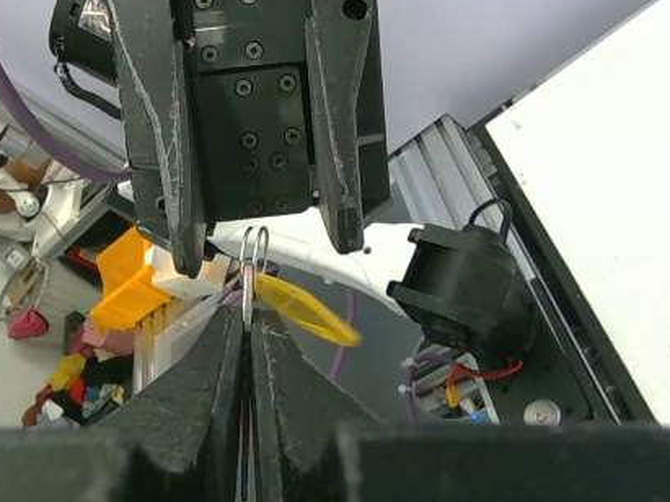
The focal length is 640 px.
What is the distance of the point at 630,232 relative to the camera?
22.34 inches

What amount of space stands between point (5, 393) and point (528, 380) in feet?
7.932

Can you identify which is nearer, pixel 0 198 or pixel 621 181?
pixel 621 181

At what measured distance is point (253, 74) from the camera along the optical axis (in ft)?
0.674

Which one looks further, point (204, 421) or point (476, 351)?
point (476, 351)

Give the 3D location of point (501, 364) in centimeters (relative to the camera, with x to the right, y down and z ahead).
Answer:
(14.0, 9.6, 56.8)

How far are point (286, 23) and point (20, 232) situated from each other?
143.0 cm

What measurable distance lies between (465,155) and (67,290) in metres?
2.317

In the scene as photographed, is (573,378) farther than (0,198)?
No

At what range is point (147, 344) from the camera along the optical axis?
0.974 meters

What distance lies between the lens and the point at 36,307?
8.282 ft

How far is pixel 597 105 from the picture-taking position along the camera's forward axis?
2.125ft

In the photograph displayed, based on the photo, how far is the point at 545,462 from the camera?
0.034 metres

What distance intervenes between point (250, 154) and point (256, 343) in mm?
105

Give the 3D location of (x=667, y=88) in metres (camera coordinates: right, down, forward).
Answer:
(0.296, -0.146, 0.607)

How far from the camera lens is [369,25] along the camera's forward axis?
0.189 meters

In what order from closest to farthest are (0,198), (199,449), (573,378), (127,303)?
(199,449)
(573,378)
(127,303)
(0,198)

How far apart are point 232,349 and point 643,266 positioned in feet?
1.669

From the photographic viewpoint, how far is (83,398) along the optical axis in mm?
2403

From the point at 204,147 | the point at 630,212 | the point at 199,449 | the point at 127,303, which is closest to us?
the point at 199,449

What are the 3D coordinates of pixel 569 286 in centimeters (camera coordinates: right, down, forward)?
(20.1, 3.0, 58.1)

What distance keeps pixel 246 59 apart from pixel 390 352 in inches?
19.75

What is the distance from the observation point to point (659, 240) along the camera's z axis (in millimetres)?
548
